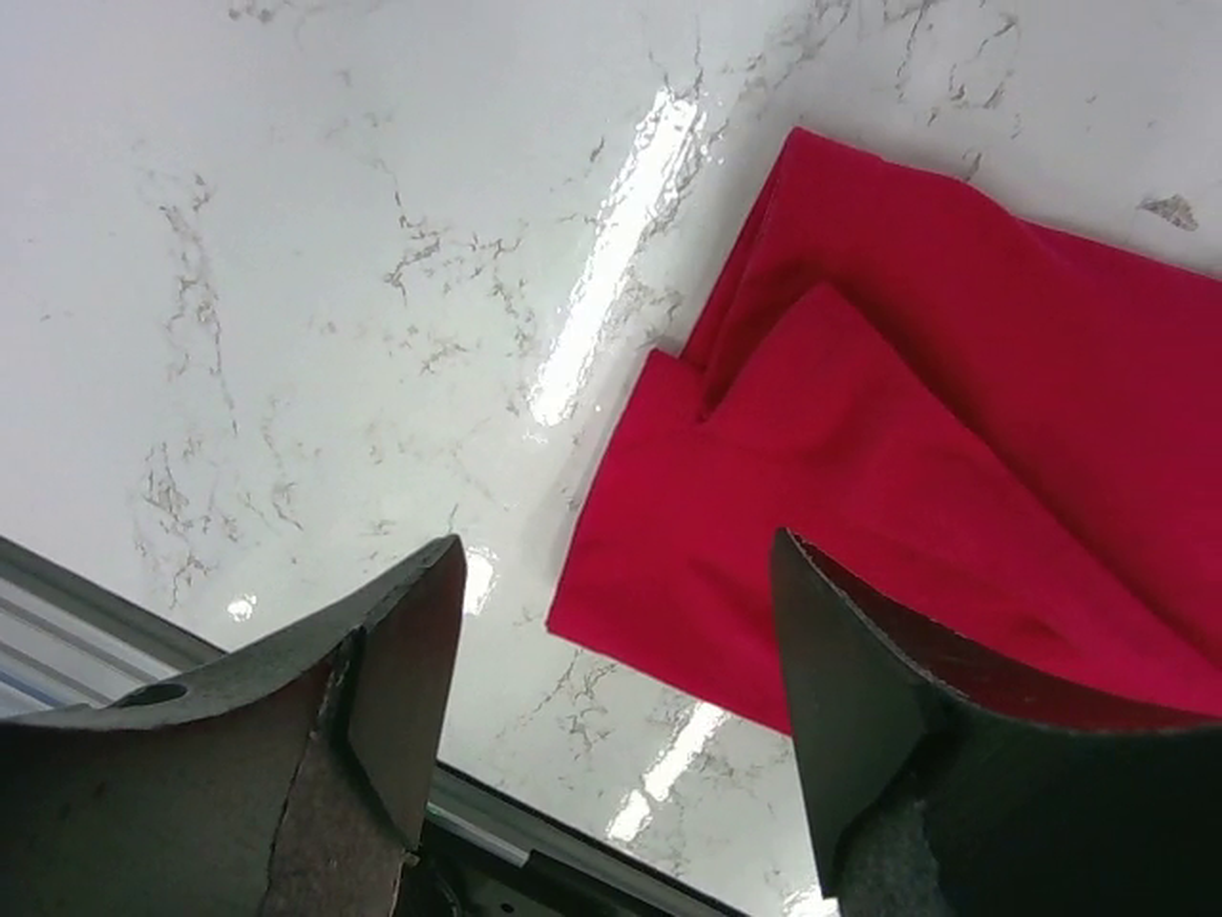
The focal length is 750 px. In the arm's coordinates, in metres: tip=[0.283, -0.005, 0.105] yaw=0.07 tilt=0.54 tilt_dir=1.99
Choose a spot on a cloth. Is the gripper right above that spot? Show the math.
Cloth: at (944, 386)
Spot straight below the gripper: (673, 418)
Gap right in the picture ≈ 0.077 m
Gap up in the picture ≈ 0.014 m
Picture right, in the arm's axes = (cos(yaw), sin(yaw)) = (cos(0.07), sin(0.07)) = (0.998, 0.070)
Picture up, in the arm's axes = (-sin(yaw), cos(yaw)) = (-0.070, 0.998)
Move = gap right × picture right + gap up × picture up = 0.077 × (0.998, 0.070) + 0.014 × (-0.070, 0.998) = (0.076, 0.019) m
Target = tip + move = (0.283, -0.005) + (0.076, 0.019) = (0.359, 0.014) m
Length of the move = √(0.076² + 0.019²) = 0.078 m
Lined up (within 0.02 m)? 0.078 ≥ 0.02, so no
